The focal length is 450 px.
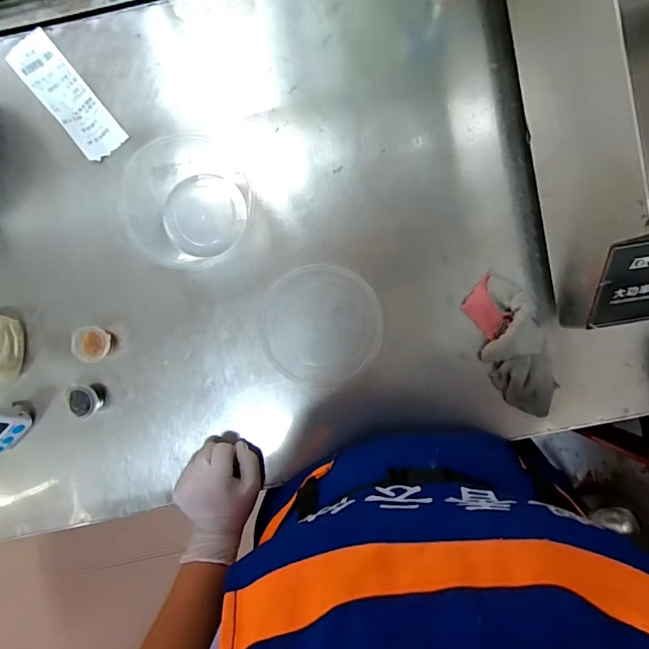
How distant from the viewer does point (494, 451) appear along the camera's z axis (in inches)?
17.77

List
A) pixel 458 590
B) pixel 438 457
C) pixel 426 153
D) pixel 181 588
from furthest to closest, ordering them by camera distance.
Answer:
pixel 426 153
pixel 181 588
pixel 438 457
pixel 458 590

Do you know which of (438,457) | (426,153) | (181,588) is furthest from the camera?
(426,153)

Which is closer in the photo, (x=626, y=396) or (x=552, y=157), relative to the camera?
(x=552, y=157)

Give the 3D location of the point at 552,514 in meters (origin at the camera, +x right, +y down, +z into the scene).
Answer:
(0.142, 0.118, 0.278)

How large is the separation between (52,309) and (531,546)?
580mm

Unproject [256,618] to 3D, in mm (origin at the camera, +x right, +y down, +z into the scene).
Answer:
(-37, 160, 243)

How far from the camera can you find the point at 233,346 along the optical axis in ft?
1.791

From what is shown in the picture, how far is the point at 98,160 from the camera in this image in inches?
21.75

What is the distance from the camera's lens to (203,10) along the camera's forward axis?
0.555 metres

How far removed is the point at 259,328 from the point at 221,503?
0.661 ft

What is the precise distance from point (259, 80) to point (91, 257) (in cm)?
31.2

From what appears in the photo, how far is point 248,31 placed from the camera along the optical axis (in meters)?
0.559

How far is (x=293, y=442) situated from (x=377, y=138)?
0.385 metres

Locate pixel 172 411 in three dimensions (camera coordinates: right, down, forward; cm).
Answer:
(-18.5, 10.6, 54.5)

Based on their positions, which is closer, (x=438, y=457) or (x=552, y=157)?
(x=438, y=457)

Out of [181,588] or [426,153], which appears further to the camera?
[426,153]

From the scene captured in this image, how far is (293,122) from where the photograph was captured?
0.550 meters

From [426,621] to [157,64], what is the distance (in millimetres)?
637

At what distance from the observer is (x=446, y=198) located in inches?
21.59

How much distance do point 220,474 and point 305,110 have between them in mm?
446

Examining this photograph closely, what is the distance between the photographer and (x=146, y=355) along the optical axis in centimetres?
55.3

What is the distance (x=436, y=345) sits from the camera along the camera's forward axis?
536 mm
